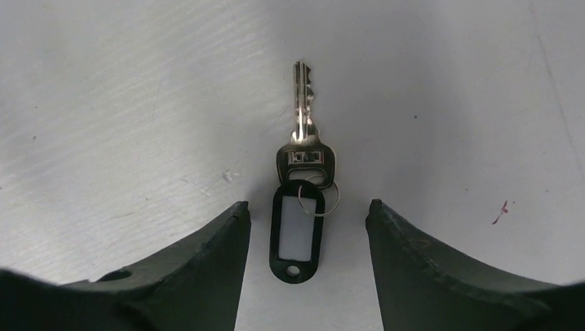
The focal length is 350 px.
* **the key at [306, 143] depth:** 14.8 cm
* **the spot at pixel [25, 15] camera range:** 14.7 cm
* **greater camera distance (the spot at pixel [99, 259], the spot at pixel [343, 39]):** The spot at pixel [99, 259]
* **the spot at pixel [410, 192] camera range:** 15.0 cm
